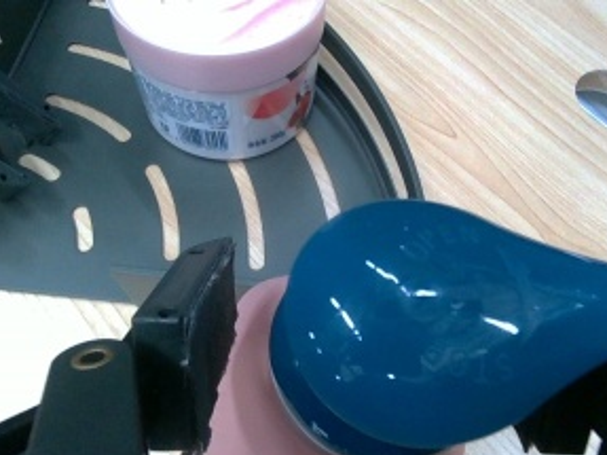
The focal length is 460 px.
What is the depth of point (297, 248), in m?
0.220
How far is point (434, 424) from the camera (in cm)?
6.9
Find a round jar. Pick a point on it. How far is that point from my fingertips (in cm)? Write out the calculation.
Where the fingertips would meet: pixel (339, 288), depth ≈ 11.2 cm
Round jar: pixel (221, 53), depth ≈ 17.7 cm
Ahead = object depth − fingertip depth = 17.7 − 11.2 = 6.5 cm
Right of the fingertips ≈ -4.1 cm
Down from the fingertips ≈ -8.6 cm
Distance = √(ahead² + right² + down²) = √(6.5² + (-4.1)² + (-8.6)²) = 11.5 cm
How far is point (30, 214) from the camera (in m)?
0.219
